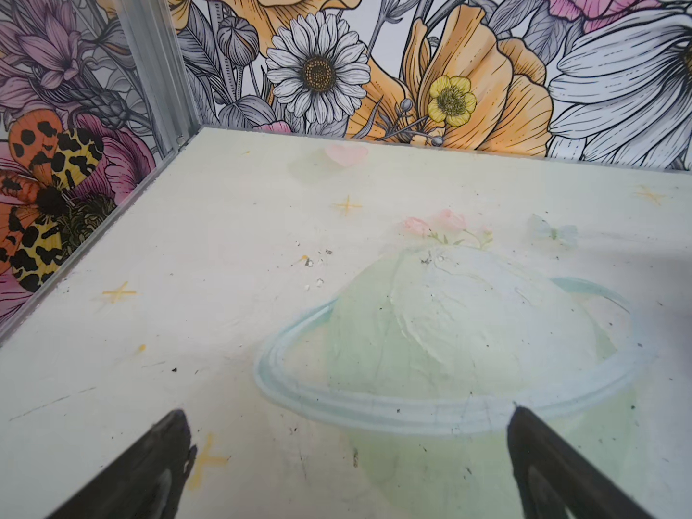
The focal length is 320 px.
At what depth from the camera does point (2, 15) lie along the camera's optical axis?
241mm

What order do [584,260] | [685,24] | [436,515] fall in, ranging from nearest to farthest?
[436,515]
[584,260]
[685,24]

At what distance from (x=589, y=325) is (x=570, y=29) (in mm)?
294

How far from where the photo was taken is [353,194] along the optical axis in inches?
13.06

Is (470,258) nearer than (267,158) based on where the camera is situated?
Yes

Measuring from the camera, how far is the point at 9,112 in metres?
0.255

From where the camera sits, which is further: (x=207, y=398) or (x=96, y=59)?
(x=96, y=59)

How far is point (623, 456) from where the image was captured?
0.588 feet

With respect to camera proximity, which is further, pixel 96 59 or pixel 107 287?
pixel 96 59

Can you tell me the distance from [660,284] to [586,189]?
0.124m

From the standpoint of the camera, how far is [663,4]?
30.4cm

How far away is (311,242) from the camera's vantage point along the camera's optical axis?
285 millimetres

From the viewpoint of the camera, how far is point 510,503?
16.5 centimetres

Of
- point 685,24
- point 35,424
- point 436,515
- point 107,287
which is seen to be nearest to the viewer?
point 436,515

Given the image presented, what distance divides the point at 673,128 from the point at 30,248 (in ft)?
2.272

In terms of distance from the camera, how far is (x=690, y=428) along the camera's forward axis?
0.189 meters

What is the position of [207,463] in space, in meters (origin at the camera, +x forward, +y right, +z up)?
(0.175, -0.072, -0.099)

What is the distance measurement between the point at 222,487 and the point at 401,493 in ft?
0.293

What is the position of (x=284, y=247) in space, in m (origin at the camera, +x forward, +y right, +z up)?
(0.279, -0.053, 0.010)

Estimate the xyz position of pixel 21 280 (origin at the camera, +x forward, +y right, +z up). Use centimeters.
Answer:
(28.4, -27.8, -1.6)

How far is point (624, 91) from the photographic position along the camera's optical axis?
1.177 feet

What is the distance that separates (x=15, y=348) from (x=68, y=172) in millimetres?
172

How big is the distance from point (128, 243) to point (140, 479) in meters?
0.251
